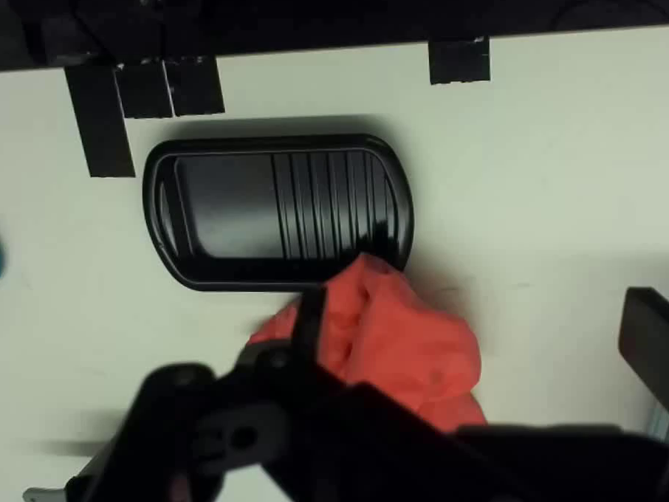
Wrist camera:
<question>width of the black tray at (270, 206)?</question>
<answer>15 cm</answer>
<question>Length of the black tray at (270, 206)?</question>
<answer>26 cm</answer>
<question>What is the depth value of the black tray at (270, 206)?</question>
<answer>53 cm</answer>
